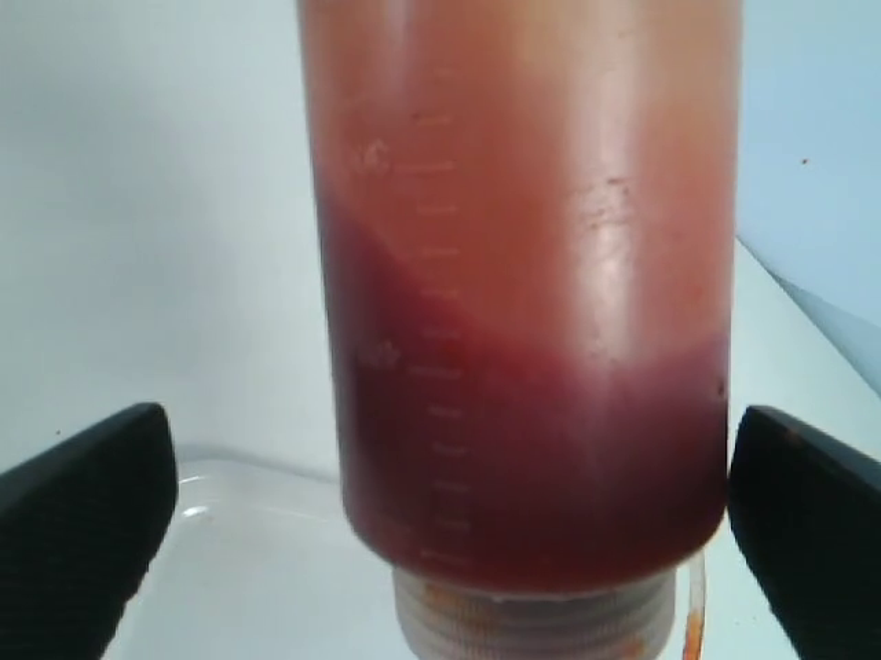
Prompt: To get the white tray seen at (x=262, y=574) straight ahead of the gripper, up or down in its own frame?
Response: down

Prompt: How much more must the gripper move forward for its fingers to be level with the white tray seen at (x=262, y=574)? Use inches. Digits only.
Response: 3.5

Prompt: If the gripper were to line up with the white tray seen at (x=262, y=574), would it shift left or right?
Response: left

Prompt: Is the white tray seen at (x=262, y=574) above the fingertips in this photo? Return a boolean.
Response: False

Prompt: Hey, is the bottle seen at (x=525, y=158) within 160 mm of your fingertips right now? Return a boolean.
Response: True

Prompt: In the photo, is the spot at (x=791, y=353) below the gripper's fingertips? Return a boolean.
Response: False

